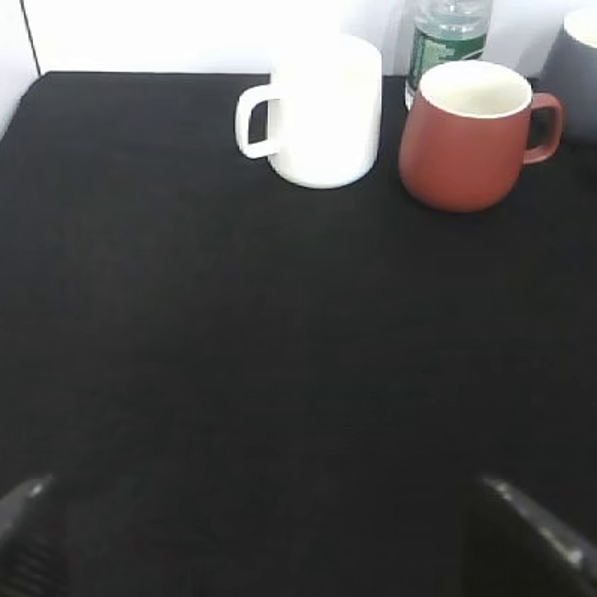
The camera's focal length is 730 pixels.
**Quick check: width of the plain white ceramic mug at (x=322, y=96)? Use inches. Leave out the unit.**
4.3

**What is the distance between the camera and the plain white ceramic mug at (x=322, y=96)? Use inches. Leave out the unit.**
21.5

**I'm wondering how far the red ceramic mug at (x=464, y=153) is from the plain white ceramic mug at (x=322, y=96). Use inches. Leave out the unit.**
4.4

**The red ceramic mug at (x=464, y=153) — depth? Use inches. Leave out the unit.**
20.1

